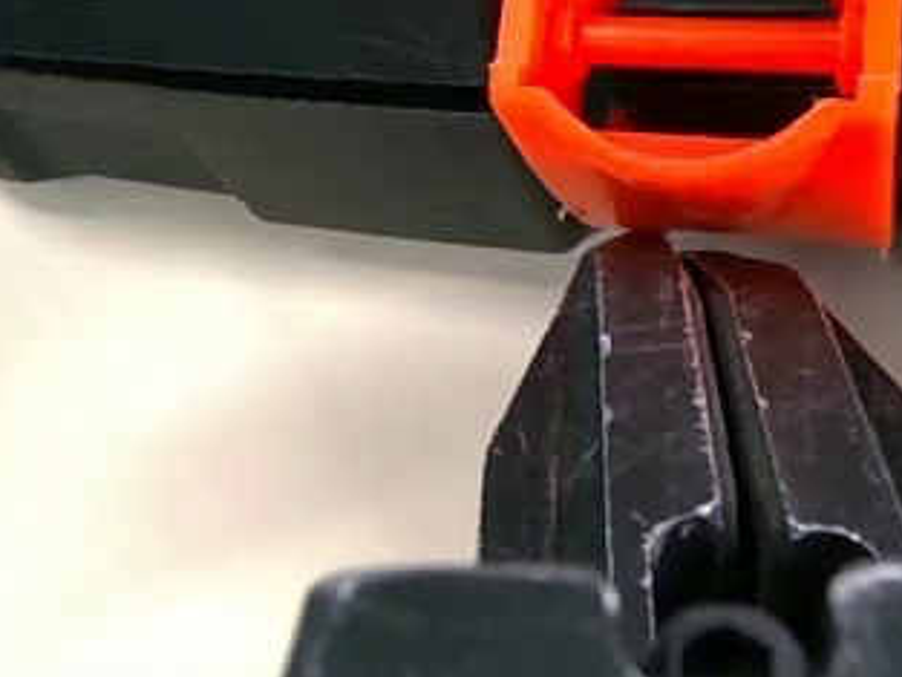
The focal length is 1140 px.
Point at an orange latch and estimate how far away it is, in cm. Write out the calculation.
Location: (816, 177)
Endpoints: (490, 76), (896, 99)
Span in the image = √((896 − 490)² + (99 − 76)²) = 407 px
Actual span ≈ 2.9 cm
Depth = focal length × actual span ÷ span in the image = 1140 × 2.9 ÷ 407 = 8.1 cm
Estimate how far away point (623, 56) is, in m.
0.085
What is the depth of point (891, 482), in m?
0.064
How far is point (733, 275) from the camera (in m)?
0.088
